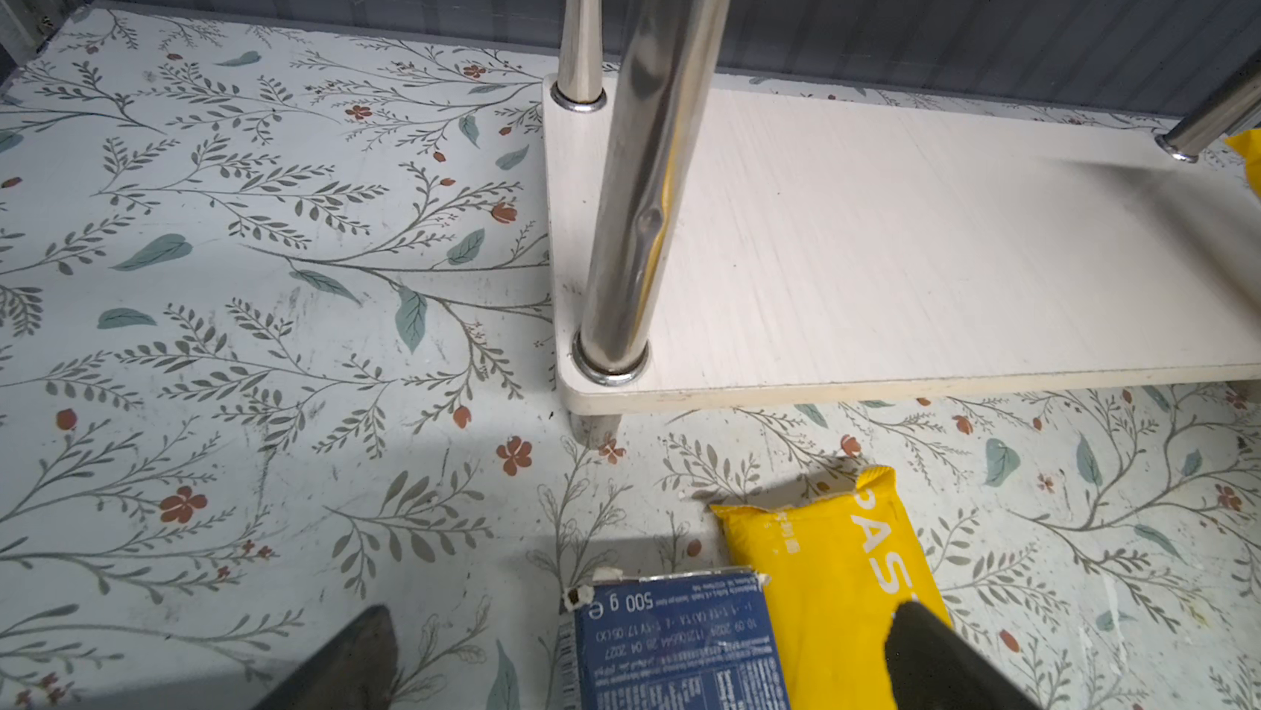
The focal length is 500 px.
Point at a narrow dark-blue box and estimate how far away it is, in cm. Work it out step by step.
Location: (685, 688)
Endpoints: (580, 699), (782, 678)
Apparent size = sqrt((782 - 580)^2 + (699 - 678)^2) = 203 px
Actual size ≈ 6.9 cm
Distance = focal length * actual size / apparent size = 500 * 6.9 / 203 = 17.0 cm
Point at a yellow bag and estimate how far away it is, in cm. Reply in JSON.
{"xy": [832, 594], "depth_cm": 19.7}
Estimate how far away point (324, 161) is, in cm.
30.7
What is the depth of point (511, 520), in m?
0.217
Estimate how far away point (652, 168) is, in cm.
12.0
